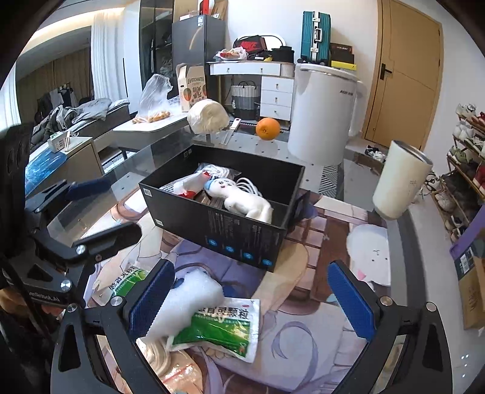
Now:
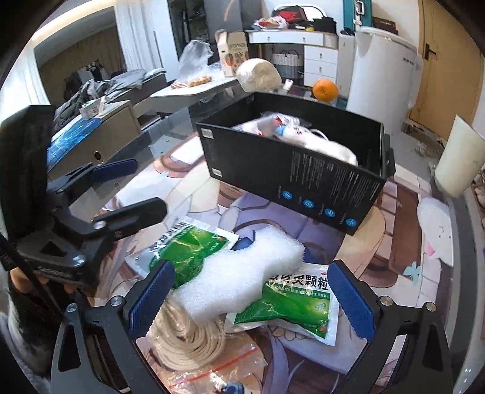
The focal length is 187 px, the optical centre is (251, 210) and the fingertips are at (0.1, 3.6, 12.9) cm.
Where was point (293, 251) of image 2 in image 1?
[213, 290]
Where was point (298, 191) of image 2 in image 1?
[220, 239]
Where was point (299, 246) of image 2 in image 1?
[218, 286]
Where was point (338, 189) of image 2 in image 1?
[248, 238]
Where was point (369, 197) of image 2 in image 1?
[274, 243]
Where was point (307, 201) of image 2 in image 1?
[228, 247]
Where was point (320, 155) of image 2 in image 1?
[228, 213]
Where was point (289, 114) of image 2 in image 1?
[221, 165]
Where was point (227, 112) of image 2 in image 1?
[165, 168]
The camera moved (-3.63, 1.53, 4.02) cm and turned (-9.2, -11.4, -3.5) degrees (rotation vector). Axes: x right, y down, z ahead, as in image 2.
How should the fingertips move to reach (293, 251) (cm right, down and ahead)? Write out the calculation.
Match in image 1: (213, 290)
Lens distortion: too large to triangulate
Estimated depth ≈ 12.8 cm
Right of the camera ≈ 3.0 cm
Down from the camera ≈ 2.9 cm
Offset = (right, down, depth) - fingertips = (3.0, 2.9, 12.8) - (0.1, 3.6, 12.9) = (2.9, -0.7, -0.1) cm
Between the fingers? maybe
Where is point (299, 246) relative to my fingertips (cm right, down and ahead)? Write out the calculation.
Match in image 1: (218, 286)
Lens distortion: too large to triangulate
Estimated depth ≈ 13.0 cm
Right of the camera ≈ 3.5 cm
Down from the camera ≈ 2.6 cm
Offset = (right, down, depth) - fingertips = (3.5, 2.6, 13.0) - (0.1, 3.6, 12.9) = (3.4, -1.0, 0.1) cm
Between the fingers? maybe
